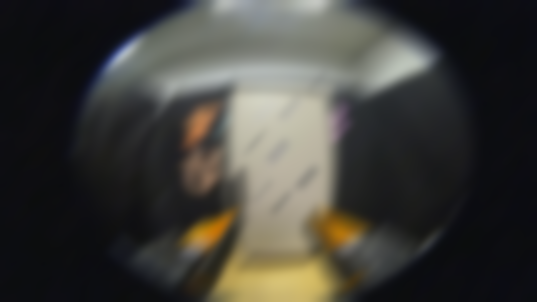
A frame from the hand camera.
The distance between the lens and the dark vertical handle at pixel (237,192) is 0.341 m.
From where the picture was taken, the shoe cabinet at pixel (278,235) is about 0.348 m away.
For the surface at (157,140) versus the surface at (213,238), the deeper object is the surface at (157,140).
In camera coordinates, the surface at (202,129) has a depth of 0.920 m.
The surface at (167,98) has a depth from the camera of 0.921 m.
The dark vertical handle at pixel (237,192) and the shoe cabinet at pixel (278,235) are 0.197 m apart.
